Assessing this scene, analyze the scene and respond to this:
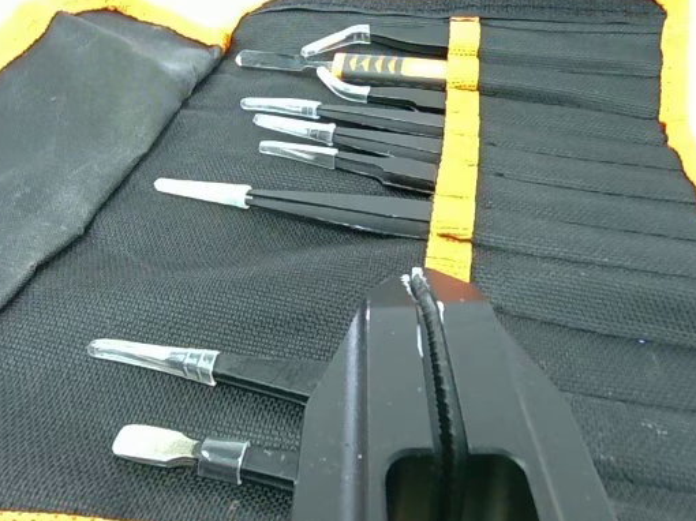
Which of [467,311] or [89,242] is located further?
[89,242]

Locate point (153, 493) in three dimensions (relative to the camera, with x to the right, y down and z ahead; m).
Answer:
(-0.034, 0.040, 0.093)

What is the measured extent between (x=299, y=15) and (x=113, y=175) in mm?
104

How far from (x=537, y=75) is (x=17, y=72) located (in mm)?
168

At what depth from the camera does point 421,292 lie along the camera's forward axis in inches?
3.50

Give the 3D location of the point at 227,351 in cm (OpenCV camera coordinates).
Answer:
(-2.5, 1.9, 11.2)

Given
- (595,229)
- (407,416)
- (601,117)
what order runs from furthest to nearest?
(601,117), (595,229), (407,416)

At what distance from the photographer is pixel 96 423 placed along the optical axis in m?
0.102

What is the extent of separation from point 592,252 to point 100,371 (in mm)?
111

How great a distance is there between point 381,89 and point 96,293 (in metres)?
0.108

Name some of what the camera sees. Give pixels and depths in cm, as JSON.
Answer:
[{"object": "fabric", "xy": [580, 257], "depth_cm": 12.4}]

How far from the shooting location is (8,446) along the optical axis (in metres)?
0.098

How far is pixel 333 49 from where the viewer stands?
7.61 inches

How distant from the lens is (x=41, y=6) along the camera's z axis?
17.7 centimetres

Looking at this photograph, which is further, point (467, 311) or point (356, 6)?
point (356, 6)

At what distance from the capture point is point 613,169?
0.480 feet

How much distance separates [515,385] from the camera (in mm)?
65

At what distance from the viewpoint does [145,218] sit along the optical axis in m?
0.141
